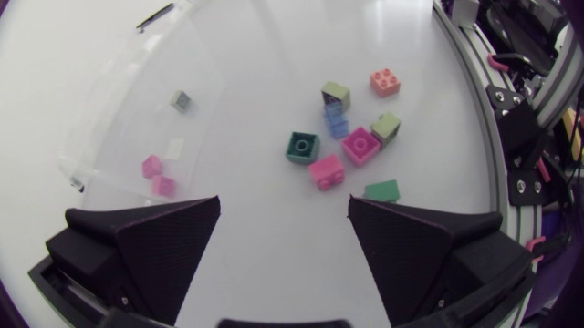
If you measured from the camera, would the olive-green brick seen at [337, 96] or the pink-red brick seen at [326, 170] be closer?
The pink-red brick
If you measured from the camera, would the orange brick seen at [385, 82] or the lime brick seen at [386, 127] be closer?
The lime brick
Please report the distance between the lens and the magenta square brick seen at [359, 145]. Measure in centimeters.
Approx. 21.8 cm
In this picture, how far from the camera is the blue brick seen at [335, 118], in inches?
Approx. 8.8 in
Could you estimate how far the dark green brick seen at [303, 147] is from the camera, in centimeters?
Approx. 24.2 cm
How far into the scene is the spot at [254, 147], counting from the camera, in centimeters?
Approx. 27.7 cm
